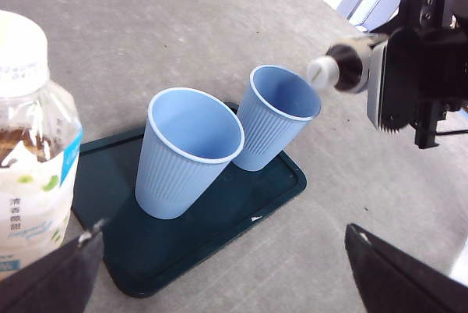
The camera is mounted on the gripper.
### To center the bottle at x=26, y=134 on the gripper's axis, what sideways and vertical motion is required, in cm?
Left 8.3 cm, up 2.6 cm

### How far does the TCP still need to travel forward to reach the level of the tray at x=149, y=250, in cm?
16.2 cm

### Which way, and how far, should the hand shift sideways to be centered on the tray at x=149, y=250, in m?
Left 0.069 m

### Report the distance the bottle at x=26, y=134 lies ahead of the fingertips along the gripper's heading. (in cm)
3.5 cm

